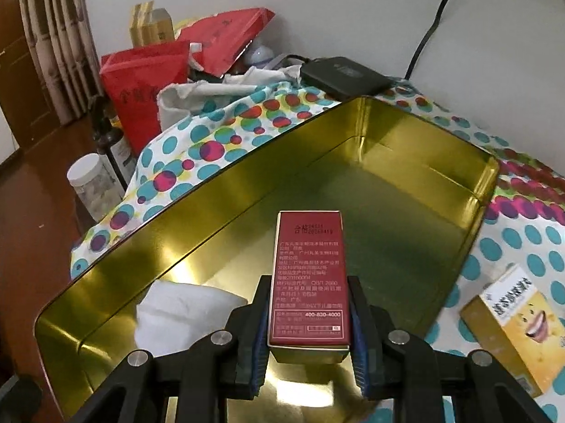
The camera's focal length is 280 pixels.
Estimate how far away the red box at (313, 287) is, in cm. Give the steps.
Actual size ≈ 2.8 cm
Edges: (271, 287), (347, 287)
Size in the image = 347 - 271 = 76 px
Distance = focal length · actual size / size in the image = 280 · 2.8 / 76 = 10.3 cm
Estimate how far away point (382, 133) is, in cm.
27.7
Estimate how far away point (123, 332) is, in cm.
15.1
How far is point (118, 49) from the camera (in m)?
1.131
